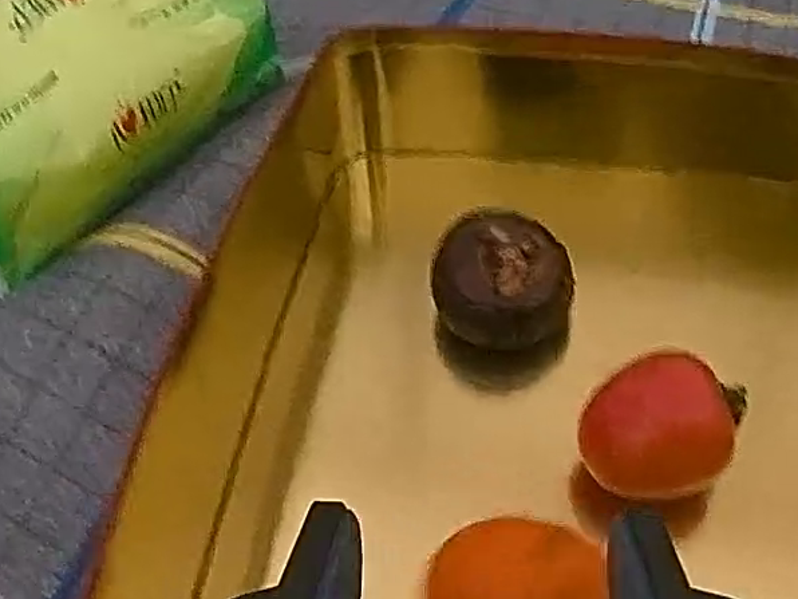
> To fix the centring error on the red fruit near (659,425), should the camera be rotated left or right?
right
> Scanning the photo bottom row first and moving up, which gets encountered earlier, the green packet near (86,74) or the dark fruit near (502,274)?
the dark fruit
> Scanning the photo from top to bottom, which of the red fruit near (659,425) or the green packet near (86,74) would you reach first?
the green packet
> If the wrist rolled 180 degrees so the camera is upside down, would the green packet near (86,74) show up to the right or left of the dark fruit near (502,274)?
right
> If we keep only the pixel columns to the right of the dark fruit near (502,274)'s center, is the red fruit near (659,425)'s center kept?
yes
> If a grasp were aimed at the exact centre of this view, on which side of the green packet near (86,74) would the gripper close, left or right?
right
